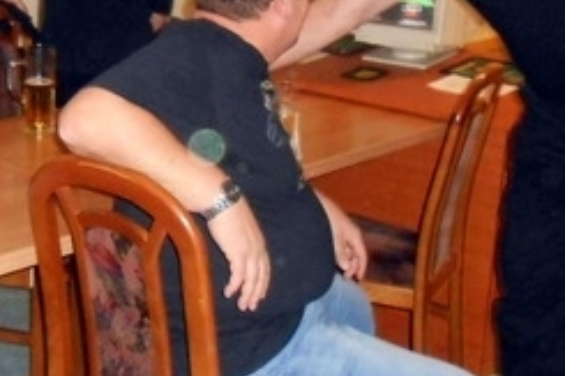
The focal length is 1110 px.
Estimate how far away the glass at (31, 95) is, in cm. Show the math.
Endpoints: (35, 43), (37, 136)
Actual size ≈ 24.4 cm
Size in pixels = √((37 − 35)² + (136 − 43)²) = 93 px
Distance from the camera = focal length × actual size ÷ size in pixels = 1110 × 24.4 ÷ 93 = 291.2 cm
